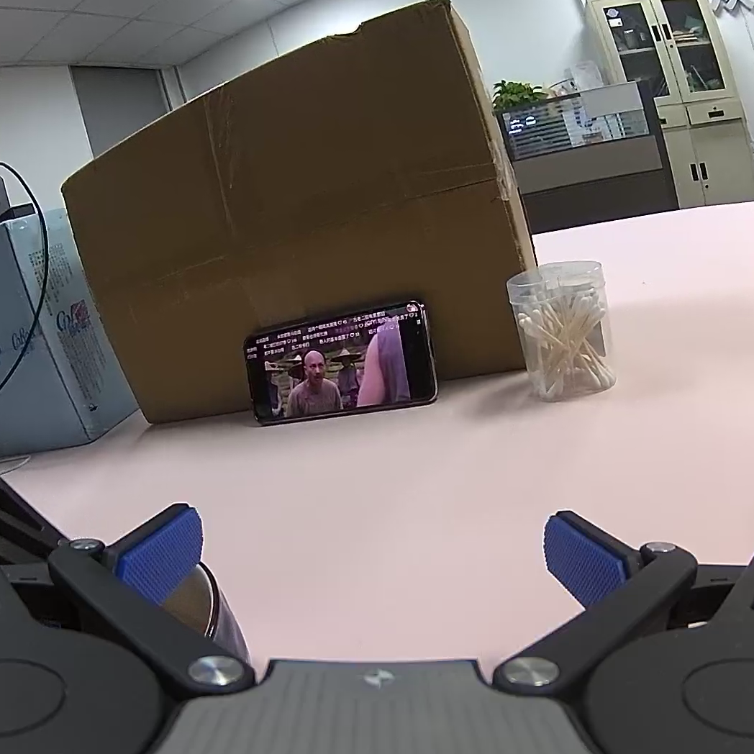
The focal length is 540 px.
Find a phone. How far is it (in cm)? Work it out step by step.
Position in the image: (371, 359)
Opposite edges: (333, 317), (347, 413)
Span in the image = sqrt((347 - 333)^2 + (413 - 317)^2) = 97 px
Physical span: about 7.9 cm
Depth = focal length * physical span / span in the image = 540 * 7.9 / 97 = 44.0 cm
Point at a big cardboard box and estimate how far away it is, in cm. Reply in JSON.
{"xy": [347, 174], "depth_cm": 40.0}
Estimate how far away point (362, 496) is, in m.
0.314
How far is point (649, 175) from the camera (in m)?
1.837
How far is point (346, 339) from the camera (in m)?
0.436
